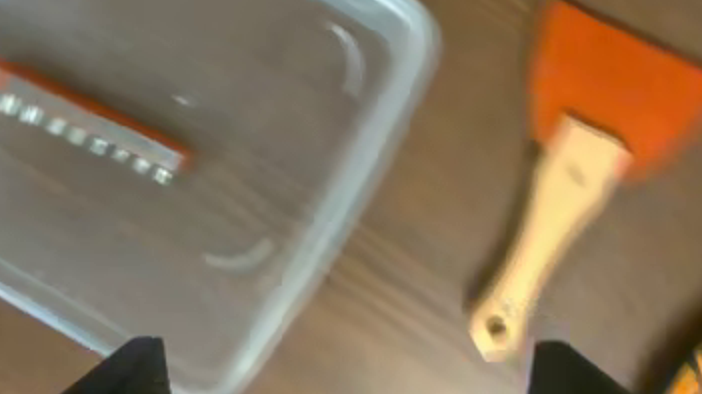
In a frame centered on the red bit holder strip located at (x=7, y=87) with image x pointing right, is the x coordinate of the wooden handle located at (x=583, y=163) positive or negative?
positive

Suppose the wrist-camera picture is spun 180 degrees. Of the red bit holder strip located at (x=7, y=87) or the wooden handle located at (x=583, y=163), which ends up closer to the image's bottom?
the red bit holder strip

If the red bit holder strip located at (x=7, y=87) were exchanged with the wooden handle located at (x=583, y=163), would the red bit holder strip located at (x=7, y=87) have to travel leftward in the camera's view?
no

